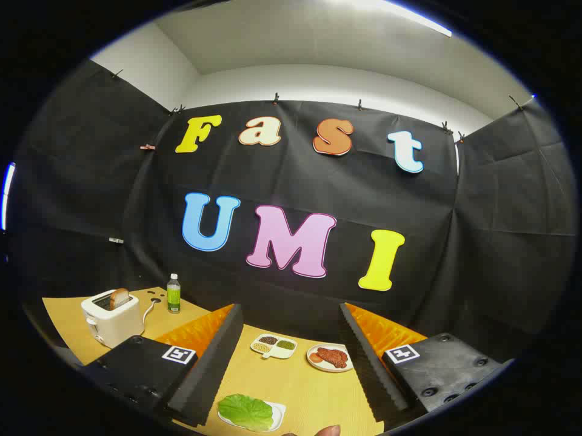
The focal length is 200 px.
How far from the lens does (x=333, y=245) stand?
0.783m

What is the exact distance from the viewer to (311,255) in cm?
78.8

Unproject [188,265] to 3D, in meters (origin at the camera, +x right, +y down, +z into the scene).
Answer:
(-0.517, 0.270, 0.883)

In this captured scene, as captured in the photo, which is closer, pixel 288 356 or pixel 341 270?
pixel 288 356

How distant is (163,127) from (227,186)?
91.4 centimetres

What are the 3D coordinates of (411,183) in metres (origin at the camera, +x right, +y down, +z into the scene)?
(0.539, -0.183, 0.766)

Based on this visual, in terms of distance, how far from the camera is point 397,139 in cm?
80.4

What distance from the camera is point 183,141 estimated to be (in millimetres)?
1029

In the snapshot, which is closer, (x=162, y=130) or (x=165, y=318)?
(x=165, y=318)

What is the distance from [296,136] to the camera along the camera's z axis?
88.9cm

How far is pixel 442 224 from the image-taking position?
71.4 centimetres

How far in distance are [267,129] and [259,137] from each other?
0.215 feet

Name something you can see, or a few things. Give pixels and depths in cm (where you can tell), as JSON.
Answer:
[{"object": "divided dish", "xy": [274, 345], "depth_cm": 56.5}, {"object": "white toaster", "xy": [112, 317]}, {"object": "green bottle", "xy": [174, 293], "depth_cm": 66.7}, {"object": "small white tray", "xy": [279, 415]}, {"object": "worktop", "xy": [313, 387]}, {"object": "leafy greens", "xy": [245, 411]}]

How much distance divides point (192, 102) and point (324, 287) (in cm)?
168.1

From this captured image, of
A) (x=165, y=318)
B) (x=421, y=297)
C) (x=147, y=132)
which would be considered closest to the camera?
(x=165, y=318)

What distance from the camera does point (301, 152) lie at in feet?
2.857

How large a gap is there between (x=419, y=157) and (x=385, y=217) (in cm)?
40.9

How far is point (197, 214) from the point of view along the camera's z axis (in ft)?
2.994
